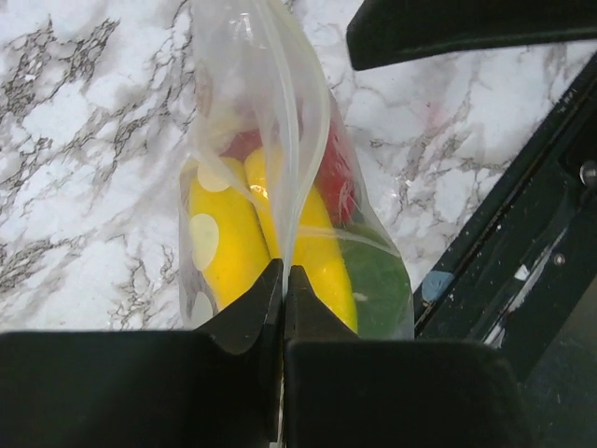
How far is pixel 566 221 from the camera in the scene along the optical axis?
38.5cm

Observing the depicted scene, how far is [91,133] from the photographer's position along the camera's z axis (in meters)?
0.323

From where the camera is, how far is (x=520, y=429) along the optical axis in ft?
0.094

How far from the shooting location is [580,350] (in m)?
0.387

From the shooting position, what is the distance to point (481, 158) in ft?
1.225

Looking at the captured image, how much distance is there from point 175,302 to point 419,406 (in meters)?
0.332

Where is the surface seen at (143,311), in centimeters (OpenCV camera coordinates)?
(-14.3, 7.5, 32.9)

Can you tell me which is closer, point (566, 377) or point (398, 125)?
point (398, 125)

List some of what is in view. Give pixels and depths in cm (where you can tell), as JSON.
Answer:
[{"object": "yellow banana", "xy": [322, 252], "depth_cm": 17.7}, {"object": "black table-edge rail", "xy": [522, 233], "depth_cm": 38.1}, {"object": "zipper strip", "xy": [297, 159]}]

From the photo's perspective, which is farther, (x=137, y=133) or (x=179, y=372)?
(x=137, y=133)

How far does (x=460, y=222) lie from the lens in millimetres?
370

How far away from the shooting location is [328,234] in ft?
0.605

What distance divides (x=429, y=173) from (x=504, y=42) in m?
0.281

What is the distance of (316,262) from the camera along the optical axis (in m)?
0.172

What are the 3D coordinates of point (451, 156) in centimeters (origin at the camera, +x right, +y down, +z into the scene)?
(15.2, -7.3, 36.9)

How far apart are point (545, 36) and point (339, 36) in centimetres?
29.7

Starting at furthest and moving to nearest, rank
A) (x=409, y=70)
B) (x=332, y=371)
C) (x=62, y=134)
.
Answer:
1. (x=409, y=70)
2. (x=62, y=134)
3. (x=332, y=371)

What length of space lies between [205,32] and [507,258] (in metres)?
0.372
